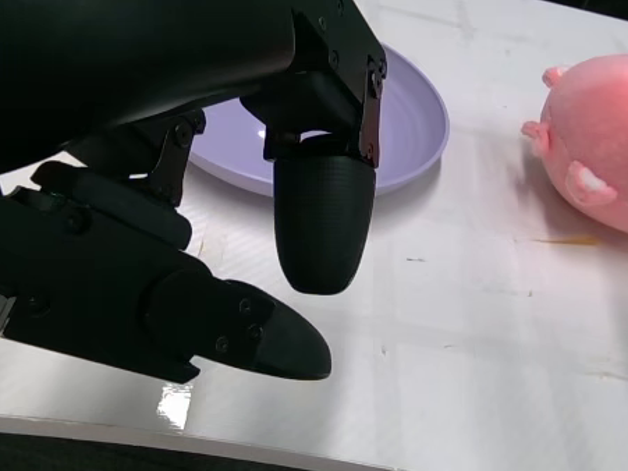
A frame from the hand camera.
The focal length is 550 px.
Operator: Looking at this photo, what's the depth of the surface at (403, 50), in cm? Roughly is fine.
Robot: Roughly 46 cm.
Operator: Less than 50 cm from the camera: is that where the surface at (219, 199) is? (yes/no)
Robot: Yes.
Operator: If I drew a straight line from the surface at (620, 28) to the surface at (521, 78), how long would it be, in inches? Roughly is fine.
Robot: Roughly 9 in.
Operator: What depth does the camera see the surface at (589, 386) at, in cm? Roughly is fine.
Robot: Roughly 27 cm.
